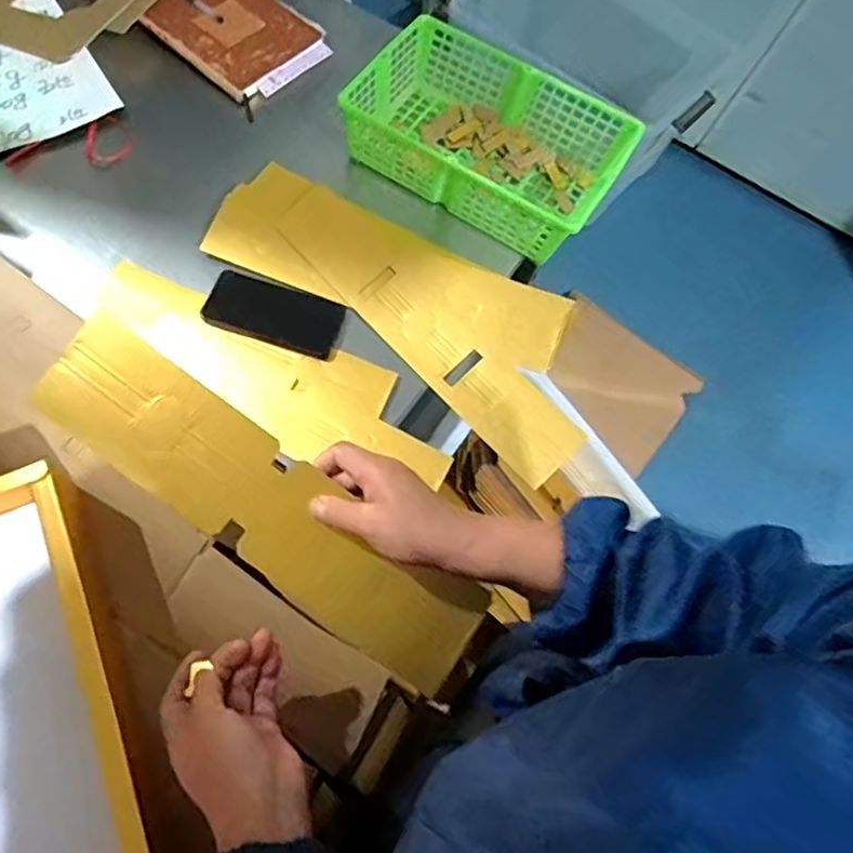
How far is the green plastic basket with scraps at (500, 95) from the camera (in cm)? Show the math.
Opposite edges: (365, 65), (605, 199)
Actual size ≈ 36.0 cm
Size in the image = sqrt((605 - 365)^2 + (199 - 65)^2) = 275 px
Focal length ≈ 650 px
Distance = focal length * actual size / size in the image = 650 * 36.0 / 275 = 85.1 cm
